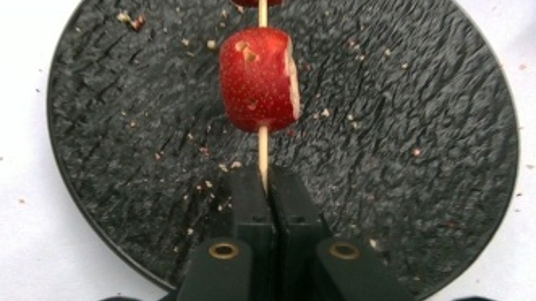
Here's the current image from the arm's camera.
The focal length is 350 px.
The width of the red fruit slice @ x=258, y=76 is 0.021 m.
